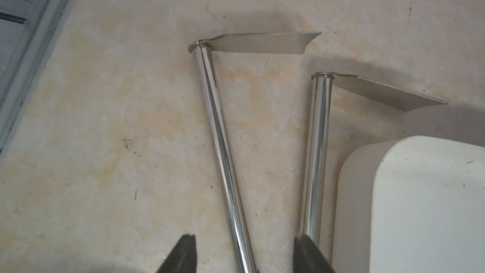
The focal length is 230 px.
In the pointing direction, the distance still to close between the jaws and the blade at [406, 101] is 180 millimeters.
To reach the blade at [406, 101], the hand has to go right.
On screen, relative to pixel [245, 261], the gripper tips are higher.
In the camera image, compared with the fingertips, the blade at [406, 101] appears higher.
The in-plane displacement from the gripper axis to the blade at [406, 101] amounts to 202 millimeters right and 28 millimeters down.
